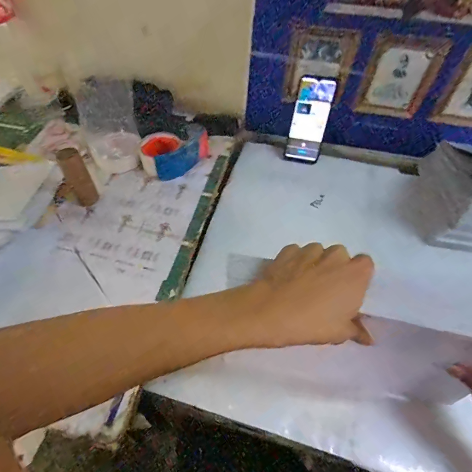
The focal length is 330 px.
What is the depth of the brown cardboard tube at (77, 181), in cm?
60.2
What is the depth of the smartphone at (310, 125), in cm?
71.5
